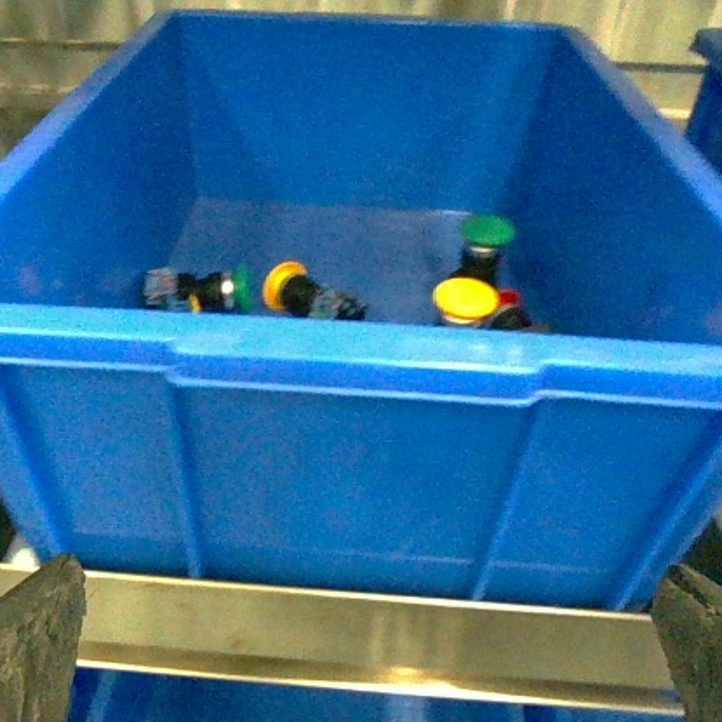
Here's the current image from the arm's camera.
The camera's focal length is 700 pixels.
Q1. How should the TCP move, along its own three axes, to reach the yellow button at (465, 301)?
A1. 11.1 centimetres right / 10.0 centimetres down / 39.0 centimetres forward.

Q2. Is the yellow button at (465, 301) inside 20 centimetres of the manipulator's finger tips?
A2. No.

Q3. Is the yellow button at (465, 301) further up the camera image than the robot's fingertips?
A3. Yes.

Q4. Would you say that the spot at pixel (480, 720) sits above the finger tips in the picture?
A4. No.

